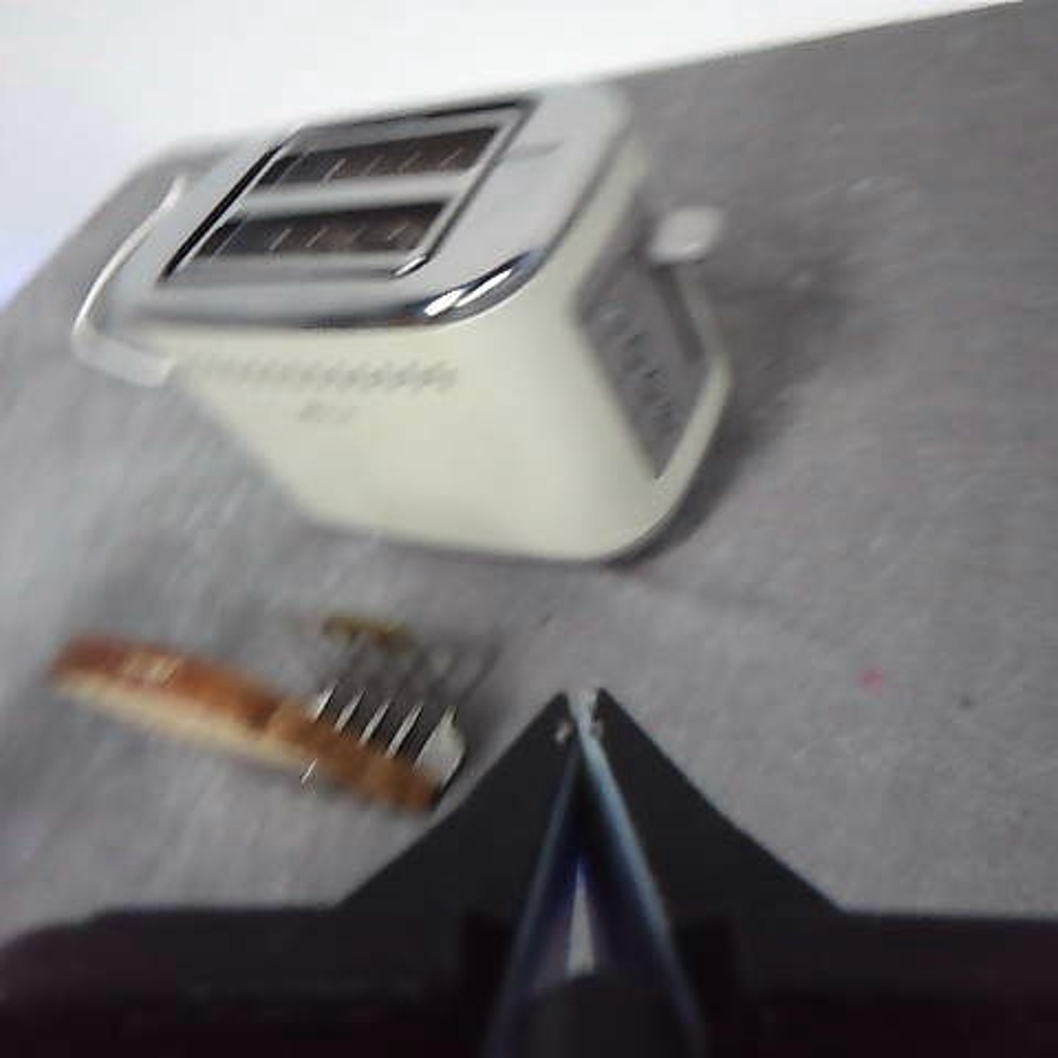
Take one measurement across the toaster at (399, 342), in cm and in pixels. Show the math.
True span ≈ 20.6 cm
Endpoints: (387, 115), (411, 540)
Apparent span = sqrt((411 - 387)^2 + (540 - 115)^2) = 426 px
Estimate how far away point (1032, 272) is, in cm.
51.0
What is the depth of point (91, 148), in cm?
111.0
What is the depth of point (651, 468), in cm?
44.9
